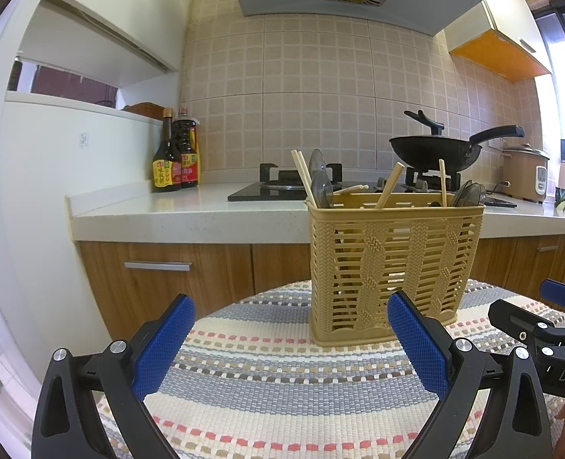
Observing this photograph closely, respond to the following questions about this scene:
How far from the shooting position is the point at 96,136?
42.9 centimetres

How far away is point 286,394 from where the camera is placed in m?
0.175

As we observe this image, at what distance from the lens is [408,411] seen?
0.447 feet

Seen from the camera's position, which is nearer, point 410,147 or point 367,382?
point 367,382

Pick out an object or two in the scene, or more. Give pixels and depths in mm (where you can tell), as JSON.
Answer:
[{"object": "white kitchen counter", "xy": [174, 208]}, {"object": "black wok", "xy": [437, 150], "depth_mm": 529}, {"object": "beige rice cooker", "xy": [525, 173]}, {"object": "gas hob", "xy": [292, 185], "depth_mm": 583}, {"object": "tan plastic utensil basket", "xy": [396, 266], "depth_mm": 200}, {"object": "round desk", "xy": [276, 411], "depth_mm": 158}]

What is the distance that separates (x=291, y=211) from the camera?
34.6cm

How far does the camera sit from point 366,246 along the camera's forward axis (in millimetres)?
195

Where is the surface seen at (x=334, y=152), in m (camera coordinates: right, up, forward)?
(0.205, 0.302, 0.901)

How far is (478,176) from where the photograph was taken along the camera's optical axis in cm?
88.0

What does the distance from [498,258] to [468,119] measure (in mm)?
841

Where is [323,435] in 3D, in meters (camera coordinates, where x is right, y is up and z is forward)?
(0.029, -0.157, 0.131)

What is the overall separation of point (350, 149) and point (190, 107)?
684 mm

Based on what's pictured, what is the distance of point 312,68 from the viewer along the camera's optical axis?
809 millimetres

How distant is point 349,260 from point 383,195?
2.48 inches

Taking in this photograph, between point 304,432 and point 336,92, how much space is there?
3.315 ft

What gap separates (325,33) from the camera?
2.483ft

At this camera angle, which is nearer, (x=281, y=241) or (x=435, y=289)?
(x=435, y=289)

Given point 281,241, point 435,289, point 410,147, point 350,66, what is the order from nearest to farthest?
point 435,289
point 281,241
point 410,147
point 350,66
